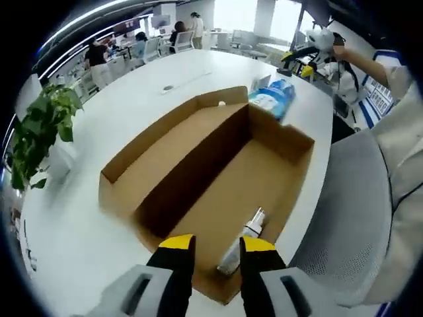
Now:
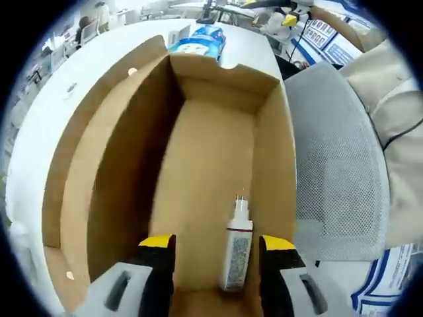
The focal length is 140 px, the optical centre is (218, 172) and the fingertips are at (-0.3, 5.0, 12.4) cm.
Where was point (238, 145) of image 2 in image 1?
[273, 181]
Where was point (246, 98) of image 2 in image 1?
[290, 150]
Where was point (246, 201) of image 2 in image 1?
[264, 214]
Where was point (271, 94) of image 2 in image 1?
[306, 152]
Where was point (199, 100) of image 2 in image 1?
[260, 141]
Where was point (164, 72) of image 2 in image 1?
[242, 114]
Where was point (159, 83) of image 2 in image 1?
[237, 121]
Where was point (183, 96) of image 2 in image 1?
[250, 134]
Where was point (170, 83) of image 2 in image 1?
[244, 122]
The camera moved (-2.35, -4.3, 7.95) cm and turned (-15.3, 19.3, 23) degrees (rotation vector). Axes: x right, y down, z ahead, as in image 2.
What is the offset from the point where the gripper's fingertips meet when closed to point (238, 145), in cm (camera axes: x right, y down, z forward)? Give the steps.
Match in image 1: (273, 181)
Lens distortion: too large to triangulate
Estimated depth ~ 20.3 cm
Right of the camera = (x - centre x) * depth / focal length = (238 - 218) * 20.3 / 140 = 2.9 cm
Down from the camera = (y - centre y) * depth / focal length = (145 - 172) * 20.3 / 140 = -3.9 cm
From the fingertips = (right, down, depth) - fingertips = (2.9, -3.9, 20.3) - (-0.3, 5.0, 12.4) = (3.2, -8.9, 7.9) cm
Between the fingers? no
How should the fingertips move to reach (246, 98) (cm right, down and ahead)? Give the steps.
Match in image 1: (290, 150)
Lens distortion: too large to triangulate
Estimated depth ~ 18.9 cm
Right of the camera ~ 4.3 cm
Down from the camera ~ -11.4 cm
From the fingertips = (right, down, depth) - fingertips = (4.3, -11.4, 18.9) - (-0.3, 5.0, 12.4) = (4.6, -16.4, 6.5) cm
Between the fingers? no
